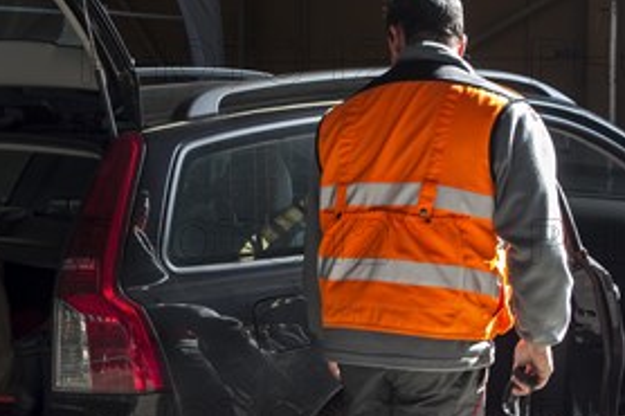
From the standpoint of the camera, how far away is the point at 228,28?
15281 mm

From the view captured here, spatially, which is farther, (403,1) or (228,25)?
(228,25)

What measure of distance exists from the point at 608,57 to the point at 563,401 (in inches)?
379

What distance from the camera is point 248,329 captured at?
12.4ft

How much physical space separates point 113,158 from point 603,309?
1569 mm

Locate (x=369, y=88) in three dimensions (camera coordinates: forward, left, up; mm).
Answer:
(3452, -138, 286)

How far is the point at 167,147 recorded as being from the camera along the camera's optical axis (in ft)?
12.5

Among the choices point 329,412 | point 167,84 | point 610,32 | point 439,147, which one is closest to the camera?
point 439,147

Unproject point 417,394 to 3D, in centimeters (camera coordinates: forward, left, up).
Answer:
(337, -25, -44)

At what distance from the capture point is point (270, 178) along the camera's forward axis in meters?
4.11

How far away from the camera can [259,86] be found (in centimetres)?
429

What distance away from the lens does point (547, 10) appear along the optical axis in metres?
14.3

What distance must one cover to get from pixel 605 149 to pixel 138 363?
6.48 feet

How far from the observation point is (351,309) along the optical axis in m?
3.38

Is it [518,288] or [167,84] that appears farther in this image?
[167,84]

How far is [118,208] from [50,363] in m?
0.44

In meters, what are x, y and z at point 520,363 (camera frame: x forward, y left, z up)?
(3.47, -0.51, -0.38)

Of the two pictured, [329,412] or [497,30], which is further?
[497,30]

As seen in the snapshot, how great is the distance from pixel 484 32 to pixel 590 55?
3.86 feet

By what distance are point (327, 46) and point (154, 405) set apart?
11803 millimetres

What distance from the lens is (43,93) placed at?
4084 millimetres

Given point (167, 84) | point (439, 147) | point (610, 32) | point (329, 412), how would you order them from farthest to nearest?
1. point (610, 32)
2. point (167, 84)
3. point (329, 412)
4. point (439, 147)

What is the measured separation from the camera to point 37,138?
4.06m
